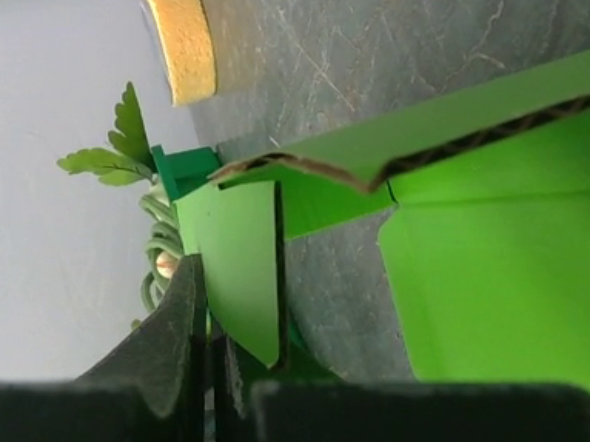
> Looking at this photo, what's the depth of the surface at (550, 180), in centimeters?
Around 14.5 centimeters
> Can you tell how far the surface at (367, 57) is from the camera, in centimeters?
Around 21.6 centimeters
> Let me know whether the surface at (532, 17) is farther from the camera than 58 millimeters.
Yep
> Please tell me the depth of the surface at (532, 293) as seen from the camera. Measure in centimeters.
Around 16.4 centimeters
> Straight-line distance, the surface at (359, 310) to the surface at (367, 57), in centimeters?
Around 13.7 centimeters
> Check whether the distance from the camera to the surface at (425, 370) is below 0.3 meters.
Yep
